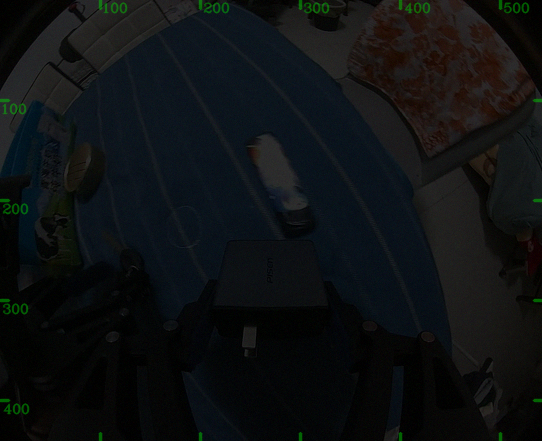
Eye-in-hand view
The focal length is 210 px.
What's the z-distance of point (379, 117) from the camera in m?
0.438 metres or so.

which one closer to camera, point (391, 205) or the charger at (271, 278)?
The charger at (271, 278), by the look of it.

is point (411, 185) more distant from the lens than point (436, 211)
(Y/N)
N.

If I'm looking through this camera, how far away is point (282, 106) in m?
Close to 0.160 metres.

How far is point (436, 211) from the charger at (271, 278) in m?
That's roughly 1.092 metres.

